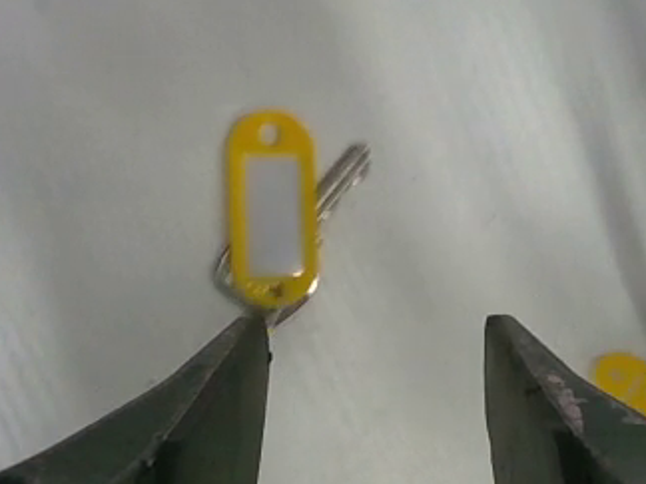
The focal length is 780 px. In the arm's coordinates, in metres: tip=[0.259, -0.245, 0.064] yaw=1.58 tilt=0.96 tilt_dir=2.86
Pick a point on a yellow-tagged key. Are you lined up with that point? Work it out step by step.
Yellow-tagged key: pixel (274, 238)
Spot straight below the gripper: (296, 311)
Error right in the image ≈ -0.006 m
Error up in the image ≈ 0.019 m
Image right, in the arm's axes = (cos(yaw), sin(yaw)) = (cos(1.58), sin(1.58)) = (-0.009, 1.000)
Image up, in the arm's axes = (-sin(yaw), cos(yaw)) = (-1.000, -0.009)
Move = error right × image right + error up × image up = -0.006 × (-0.009, 1.000) + 0.019 × (-1.000, -0.009) = (-0.019, -0.006) m
Target = tip + move = (0.259, -0.245) + (-0.019, -0.006) = (0.240, -0.251) m
Distance to move = √((-0.019)² + (-0.006)²) = 0.01992 m
Lined up (within 0.02 m)? 0.01992 < 0.02, so yes
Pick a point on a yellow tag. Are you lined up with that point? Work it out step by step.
Yellow tag: pixel (633, 381)
Spot straight below the gripper: (296, 311)
Error right in the image ≈ 0.103 m
Error up in the image ≈ -0.025 m
Image right, in the arm's axes = (cos(yaw), sin(yaw)) = (cos(1.58), sin(1.58)) = (-0.009, 1.000)
Image up, in the arm's axes = (-sin(yaw), cos(yaw)) = (-1.000, -0.009)
Move = error right × image right + error up × image up = 0.103 × (-0.009, 1.000) + (-0.025) × (-1.000, -0.009) = (0.024, 0.103) m
Target = tip + move = (0.259, -0.245) + (0.024, 0.103) = (0.283, -0.142) m
Distance to move = √(0.024² + 0.103²) = 0.106 m
Lined up (within 0.02 m)? 0.106 ≥ 0.02, so no
